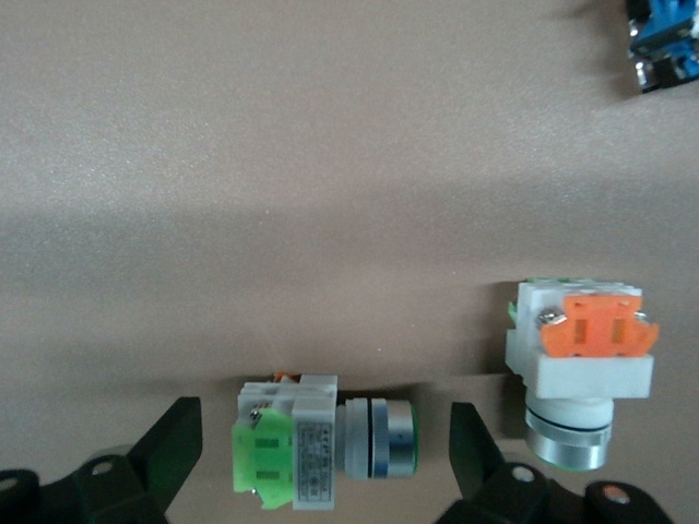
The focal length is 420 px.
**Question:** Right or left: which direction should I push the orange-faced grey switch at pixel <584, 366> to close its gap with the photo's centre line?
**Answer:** Left.

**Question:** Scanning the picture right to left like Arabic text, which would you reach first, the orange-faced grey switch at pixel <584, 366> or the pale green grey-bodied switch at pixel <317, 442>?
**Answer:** The orange-faced grey switch.

